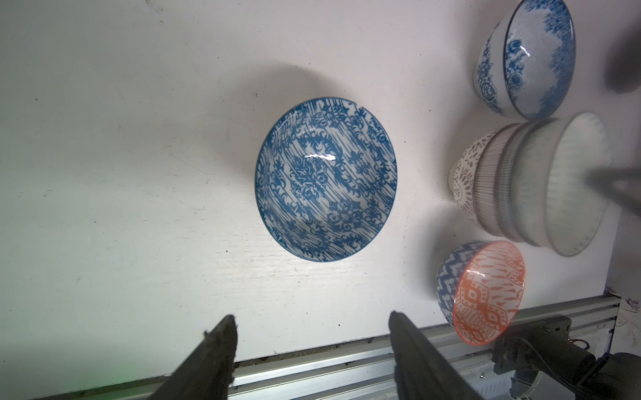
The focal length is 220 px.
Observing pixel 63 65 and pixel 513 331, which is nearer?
pixel 63 65

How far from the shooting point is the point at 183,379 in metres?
0.061

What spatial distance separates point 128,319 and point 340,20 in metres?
0.312

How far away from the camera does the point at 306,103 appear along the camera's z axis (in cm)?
15.7

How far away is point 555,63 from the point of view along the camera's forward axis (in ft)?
0.852

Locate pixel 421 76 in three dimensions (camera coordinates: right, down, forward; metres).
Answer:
(0.118, -0.128, 0.252)

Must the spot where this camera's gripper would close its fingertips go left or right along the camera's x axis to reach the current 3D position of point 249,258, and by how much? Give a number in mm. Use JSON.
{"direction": "left", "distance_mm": 64}

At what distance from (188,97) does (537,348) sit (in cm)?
58.6

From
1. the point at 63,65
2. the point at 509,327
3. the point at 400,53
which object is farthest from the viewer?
the point at 509,327

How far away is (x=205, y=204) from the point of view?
0.196 m

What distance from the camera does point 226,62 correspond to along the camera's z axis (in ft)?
0.615

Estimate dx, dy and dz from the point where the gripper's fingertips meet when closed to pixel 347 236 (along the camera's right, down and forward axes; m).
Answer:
(0.028, -0.018, 0.104)

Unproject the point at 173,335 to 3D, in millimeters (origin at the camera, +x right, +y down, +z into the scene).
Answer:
(-128, 116, 201)

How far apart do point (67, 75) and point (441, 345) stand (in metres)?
0.481

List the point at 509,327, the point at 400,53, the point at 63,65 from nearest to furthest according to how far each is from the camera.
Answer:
the point at 63,65, the point at 400,53, the point at 509,327

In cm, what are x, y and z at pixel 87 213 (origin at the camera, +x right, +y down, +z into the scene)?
(-17.3, 1.1, 17.0)

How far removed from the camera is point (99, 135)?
16.6cm

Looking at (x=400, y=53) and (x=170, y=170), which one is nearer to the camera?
(x=170, y=170)

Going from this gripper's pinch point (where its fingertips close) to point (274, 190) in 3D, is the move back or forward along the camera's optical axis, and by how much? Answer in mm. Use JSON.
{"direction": "forward", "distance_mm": 98}

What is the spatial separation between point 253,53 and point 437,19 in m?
0.208

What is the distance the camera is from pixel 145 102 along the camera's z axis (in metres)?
0.173

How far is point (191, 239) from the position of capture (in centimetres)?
19.6

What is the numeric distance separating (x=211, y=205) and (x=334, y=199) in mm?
113

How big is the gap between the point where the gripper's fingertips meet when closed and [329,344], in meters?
0.196

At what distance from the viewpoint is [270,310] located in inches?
9.01

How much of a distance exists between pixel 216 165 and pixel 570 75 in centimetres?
39.1
